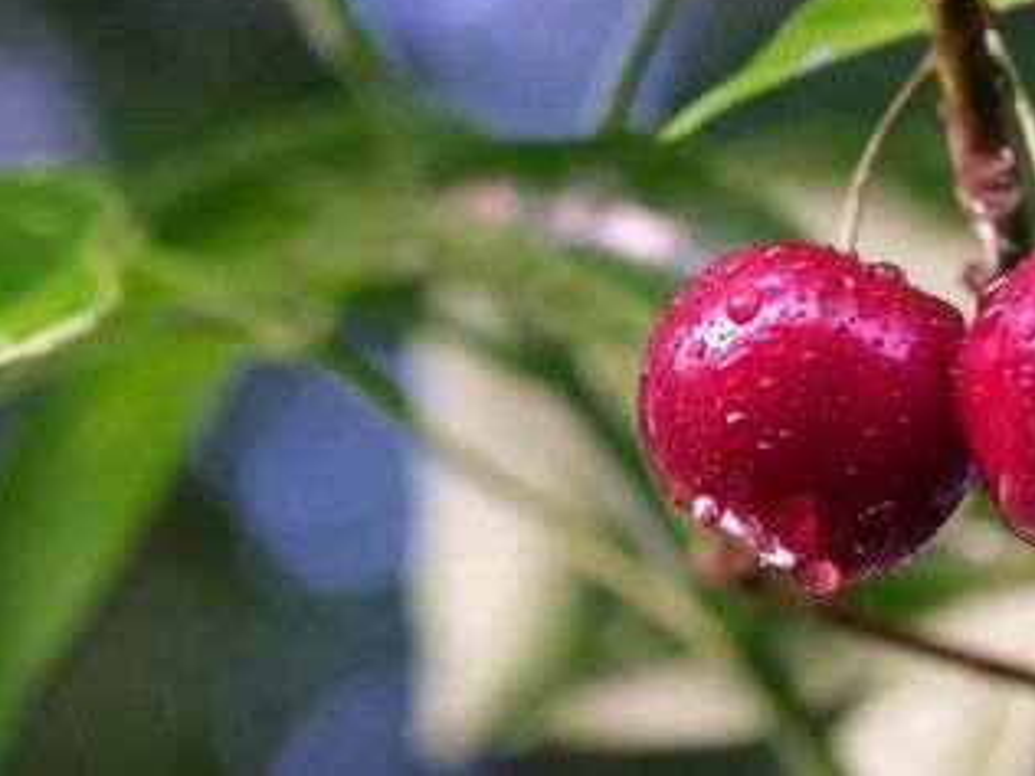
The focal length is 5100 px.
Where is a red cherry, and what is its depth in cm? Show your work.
Pixel: (807, 410)
Edges: (699, 276), (918, 548)
Size in the image = √((918 - 699)² + (548 - 276)²) = 349 px
Physical size ≈ 2.2 cm
Depth = focal length · physical size / size in the image = 5100 · 2.2 / 349 = 32.1 cm
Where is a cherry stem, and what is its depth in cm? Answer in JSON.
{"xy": [1033, 145], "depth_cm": 34.7}
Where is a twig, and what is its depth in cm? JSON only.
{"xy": [918, 643], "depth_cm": 39.9}
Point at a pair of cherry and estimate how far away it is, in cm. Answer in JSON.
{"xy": [948, 401], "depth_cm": 32.8}
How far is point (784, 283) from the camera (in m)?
0.330
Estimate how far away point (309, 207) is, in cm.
47.0
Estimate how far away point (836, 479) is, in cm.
32.5
